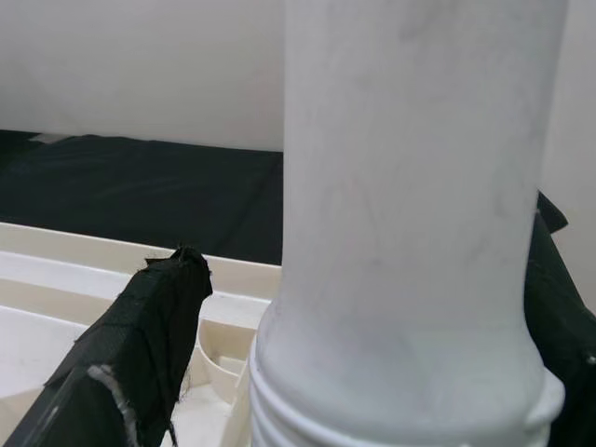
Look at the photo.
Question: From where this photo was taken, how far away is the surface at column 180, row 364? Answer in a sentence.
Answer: The distance from the camera to the surface at column 180, row 364 comes out to 78 millimetres.

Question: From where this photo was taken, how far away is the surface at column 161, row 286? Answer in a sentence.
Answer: The distance from the camera to the surface at column 161, row 286 comes out to 76 millimetres.

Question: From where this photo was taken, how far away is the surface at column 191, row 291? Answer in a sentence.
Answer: The distance from the camera to the surface at column 191, row 291 comes out to 88 millimetres.

